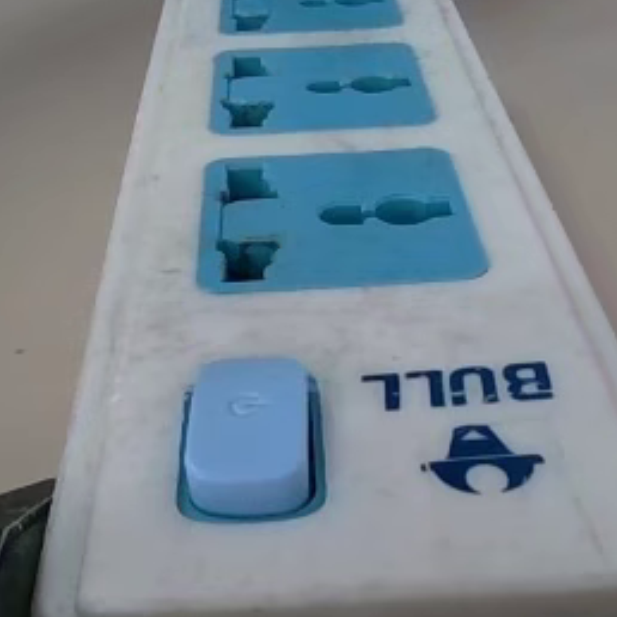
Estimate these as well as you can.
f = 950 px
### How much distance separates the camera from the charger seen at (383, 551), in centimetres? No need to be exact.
7 centimetres

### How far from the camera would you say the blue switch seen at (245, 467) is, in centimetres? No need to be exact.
8 centimetres

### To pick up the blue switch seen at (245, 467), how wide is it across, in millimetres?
10 millimetres

